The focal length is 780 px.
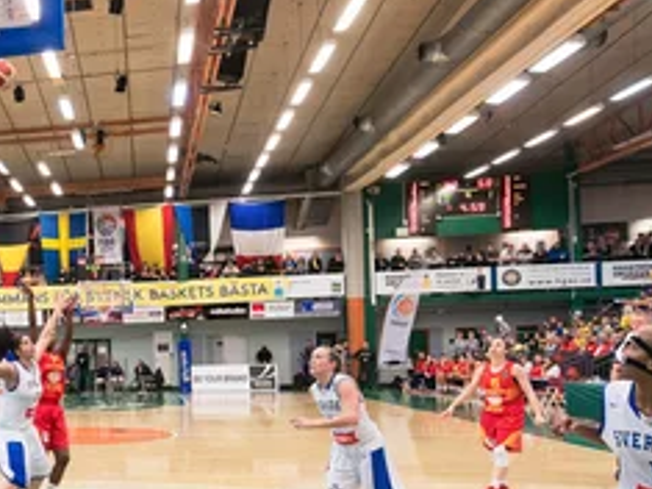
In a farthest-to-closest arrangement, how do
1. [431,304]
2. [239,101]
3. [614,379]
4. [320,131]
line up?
[431,304] → [320,131] → [239,101] → [614,379]

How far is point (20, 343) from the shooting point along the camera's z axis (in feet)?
22.3

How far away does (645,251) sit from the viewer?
95.8 ft

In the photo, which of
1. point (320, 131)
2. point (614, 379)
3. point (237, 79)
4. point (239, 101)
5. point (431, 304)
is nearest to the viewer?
point (614, 379)

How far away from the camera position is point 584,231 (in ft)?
106

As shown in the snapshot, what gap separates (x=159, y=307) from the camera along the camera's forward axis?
2733cm

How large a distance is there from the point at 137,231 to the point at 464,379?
11.9m

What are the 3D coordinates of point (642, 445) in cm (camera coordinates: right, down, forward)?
(129, 86, 357)

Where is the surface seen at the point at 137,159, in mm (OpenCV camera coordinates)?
(-6493, -2879, 26210)

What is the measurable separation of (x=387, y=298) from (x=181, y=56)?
16.1 meters

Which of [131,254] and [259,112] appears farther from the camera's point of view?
[131,254]

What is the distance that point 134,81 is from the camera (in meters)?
18.0

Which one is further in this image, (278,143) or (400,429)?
(278,143)

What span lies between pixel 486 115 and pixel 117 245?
1291 cm

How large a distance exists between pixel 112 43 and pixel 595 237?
73.5 ft

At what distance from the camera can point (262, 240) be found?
2675 cm

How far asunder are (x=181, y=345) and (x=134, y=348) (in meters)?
2.35

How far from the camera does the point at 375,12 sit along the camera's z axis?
51.8 ft

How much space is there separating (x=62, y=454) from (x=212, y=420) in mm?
9814

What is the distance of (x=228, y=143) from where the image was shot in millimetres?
24972

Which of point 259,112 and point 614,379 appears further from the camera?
point 259,112

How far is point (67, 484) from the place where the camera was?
9396mm

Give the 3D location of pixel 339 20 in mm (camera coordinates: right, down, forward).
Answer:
(132, -3966, 14622)
